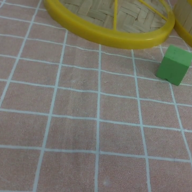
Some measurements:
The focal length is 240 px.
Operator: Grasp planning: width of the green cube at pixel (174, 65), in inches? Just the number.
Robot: 1.3
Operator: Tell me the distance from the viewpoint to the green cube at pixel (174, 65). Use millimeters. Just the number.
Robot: 306
